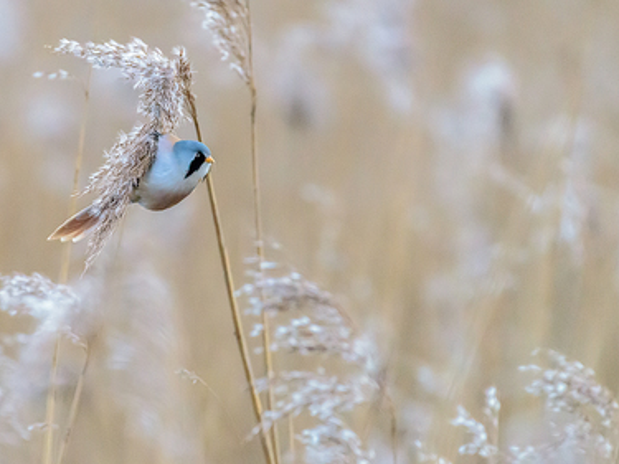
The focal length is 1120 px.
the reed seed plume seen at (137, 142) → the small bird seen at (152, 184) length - 34 mm
